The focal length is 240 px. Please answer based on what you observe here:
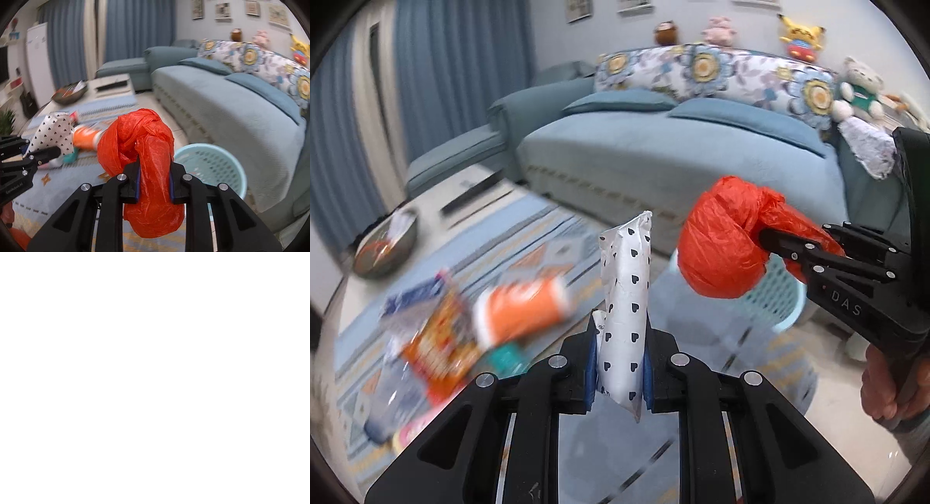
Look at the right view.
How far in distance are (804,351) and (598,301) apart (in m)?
0.276

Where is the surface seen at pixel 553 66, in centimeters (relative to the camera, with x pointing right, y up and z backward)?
(-62.6, 177.9, -164.3)

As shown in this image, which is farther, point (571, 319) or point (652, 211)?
point (652, 211)

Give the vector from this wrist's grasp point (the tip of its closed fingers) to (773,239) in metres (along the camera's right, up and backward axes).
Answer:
(0.105, 0.046, -0.009)

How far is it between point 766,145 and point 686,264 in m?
0.718

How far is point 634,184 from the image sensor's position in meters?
0.787

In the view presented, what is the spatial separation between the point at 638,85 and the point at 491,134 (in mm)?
950

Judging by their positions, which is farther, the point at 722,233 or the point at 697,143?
the point at 697,143

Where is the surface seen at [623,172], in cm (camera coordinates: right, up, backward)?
(1.2, 28.9, -78.8)

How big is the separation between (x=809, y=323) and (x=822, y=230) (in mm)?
742

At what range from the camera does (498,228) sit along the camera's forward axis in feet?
1.497

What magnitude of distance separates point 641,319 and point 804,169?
2.371 feet

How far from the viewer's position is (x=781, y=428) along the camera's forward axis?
0.138 ft

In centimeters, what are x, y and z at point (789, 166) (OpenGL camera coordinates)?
(48.8, 26.1, -52.3)

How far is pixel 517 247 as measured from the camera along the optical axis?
0.402m

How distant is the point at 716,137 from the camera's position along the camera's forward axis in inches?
26.63

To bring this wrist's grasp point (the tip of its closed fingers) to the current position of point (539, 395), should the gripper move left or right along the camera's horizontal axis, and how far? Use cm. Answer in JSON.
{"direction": "left", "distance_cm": 2.3}

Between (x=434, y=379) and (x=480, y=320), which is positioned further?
(x=480, y=320)

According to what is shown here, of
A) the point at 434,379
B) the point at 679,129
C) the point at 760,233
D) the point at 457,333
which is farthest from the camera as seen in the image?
the point at 679,129

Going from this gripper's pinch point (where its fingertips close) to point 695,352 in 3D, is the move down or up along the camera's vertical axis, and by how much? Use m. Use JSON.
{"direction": "down", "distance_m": 0.071}

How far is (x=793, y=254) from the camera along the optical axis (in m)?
0.124

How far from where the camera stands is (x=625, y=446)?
172mm

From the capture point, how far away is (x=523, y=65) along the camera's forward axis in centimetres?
174.9

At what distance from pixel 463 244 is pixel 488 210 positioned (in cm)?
12.9

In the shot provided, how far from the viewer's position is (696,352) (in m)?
0.239

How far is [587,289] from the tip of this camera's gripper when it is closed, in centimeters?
19.5

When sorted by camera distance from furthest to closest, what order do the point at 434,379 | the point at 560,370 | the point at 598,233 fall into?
the point at 598,233
the point at 434,379
the point at 560,370
